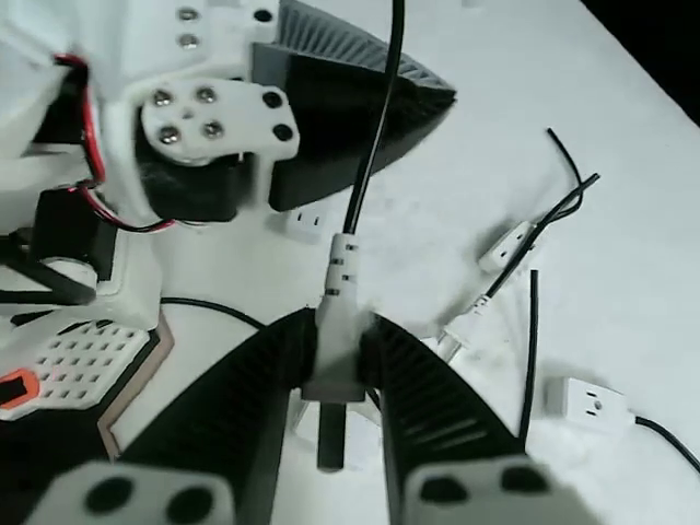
<question>In terms of distance from the camera, by what margin does pixel (520,316) exceed pixel (325,62)?
A) 22 cm
B) 39 cm</question>
<answer>A) 22 cm</answer>
<question>I'd like the distance from the camera to pixel (303,340).
A) 21 cm
B) 13 cm</question>
<answer>B) 13 cm</answer>
<question>How much more distant than pixel (455,384) is pixel (396,59)?
A) 4 cm
B) 1 cm
C) 2 cm</question>
<answer>A) 4 cm</answer>
<question>Which of these is closer to the viewer: pixel (562,160) or pixel (127,413)?
A) pixel (562,160)
B) pixel (127,413)</question>
<answer>B) pixel (127,413)</answer>
